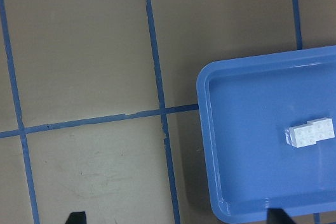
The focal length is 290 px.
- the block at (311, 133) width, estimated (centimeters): 4
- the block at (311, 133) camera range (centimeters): 48
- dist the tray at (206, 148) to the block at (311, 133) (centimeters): 17
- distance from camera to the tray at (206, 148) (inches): 18
